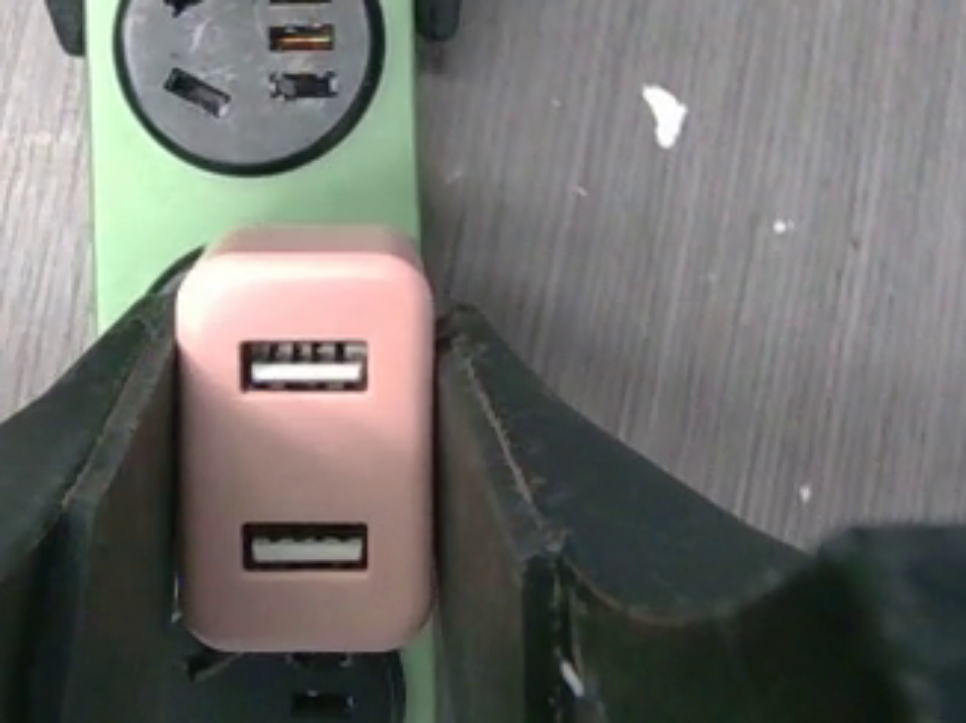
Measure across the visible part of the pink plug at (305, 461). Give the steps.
True size: about 4.1 cm
Opposite edges: (305, 229), (305, 650)
Size in the image = 650 - 229 = 421 px
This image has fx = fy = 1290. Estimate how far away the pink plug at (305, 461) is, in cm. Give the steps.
Depth = focal length * true size / size in the image = 1290 * 4.1 / 421 = 12.6 cm
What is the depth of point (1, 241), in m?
0.222
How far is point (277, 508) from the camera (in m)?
0.124
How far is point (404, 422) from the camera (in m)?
0.124
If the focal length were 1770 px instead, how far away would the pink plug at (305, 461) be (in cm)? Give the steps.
Depth = focal length * true size / size in the image = 1770 * 4.1 / 421 = 17.2 cm
